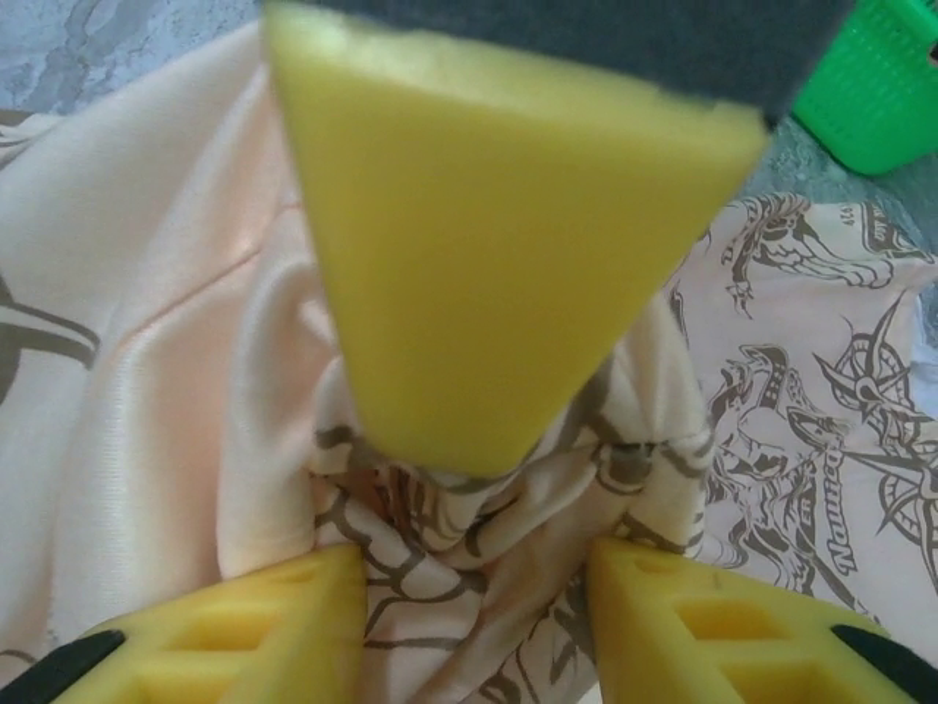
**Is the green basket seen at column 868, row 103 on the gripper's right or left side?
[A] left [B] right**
B

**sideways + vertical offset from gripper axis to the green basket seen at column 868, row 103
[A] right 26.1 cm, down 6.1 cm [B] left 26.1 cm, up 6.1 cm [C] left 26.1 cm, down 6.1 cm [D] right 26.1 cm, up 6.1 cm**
D

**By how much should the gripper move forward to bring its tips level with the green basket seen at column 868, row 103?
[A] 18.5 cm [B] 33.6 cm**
B

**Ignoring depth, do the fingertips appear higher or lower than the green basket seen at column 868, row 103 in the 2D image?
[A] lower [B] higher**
A

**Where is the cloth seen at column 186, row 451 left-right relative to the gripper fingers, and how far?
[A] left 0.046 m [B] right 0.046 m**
A

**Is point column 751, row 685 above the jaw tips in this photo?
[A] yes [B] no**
B

